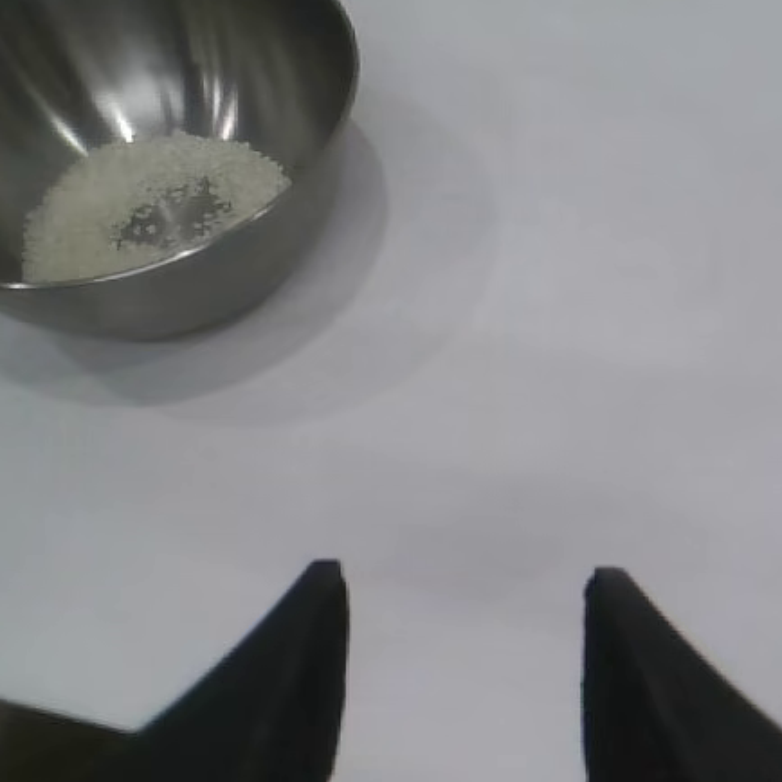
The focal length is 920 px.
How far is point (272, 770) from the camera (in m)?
0.08
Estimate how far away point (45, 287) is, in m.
0.32
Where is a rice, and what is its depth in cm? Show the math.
Position in the image: (146, 200)
Opposite edges: (26, 230), (280, 167)
Apparent span = √((280 − 26)² + (230 − 167)²) = 262 px
True span ≈ 11.7 cm
Distance from the camera = focal length × true span ÷ apparent span = 920 × 11.7 ÷ 262 = 41.1 cm
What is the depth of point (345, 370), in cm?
38.8
